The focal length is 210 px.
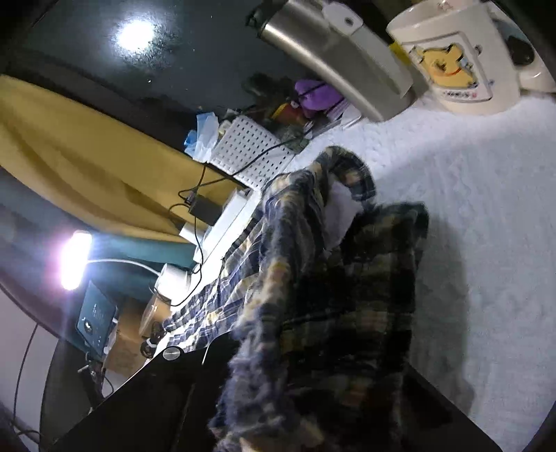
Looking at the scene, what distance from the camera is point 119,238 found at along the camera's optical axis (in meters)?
0.391

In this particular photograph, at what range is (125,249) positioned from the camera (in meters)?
0.413

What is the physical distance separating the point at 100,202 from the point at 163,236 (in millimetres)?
180

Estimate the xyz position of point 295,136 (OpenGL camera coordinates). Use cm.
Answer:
(3.2, 15.7, -30.4)

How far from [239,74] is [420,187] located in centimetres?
41.2

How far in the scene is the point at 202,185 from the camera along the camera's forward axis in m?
0.424

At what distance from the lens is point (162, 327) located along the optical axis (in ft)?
1.574

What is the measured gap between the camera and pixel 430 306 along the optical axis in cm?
8.5

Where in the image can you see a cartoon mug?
[455,59]

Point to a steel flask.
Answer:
(334, 52)

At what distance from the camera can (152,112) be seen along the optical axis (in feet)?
1.108

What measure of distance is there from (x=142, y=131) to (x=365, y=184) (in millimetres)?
412

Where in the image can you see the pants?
[313, 278]

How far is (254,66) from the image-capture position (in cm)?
33.5

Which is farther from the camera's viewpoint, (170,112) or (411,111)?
(170,112)

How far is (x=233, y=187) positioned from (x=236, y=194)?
54 millimetres

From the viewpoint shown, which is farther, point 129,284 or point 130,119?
point 129,284

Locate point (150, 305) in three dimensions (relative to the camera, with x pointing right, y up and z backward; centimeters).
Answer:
(-35.7, -18.8, -52.8)

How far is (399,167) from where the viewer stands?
142 millimetres

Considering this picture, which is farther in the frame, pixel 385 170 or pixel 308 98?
pixel 308 98
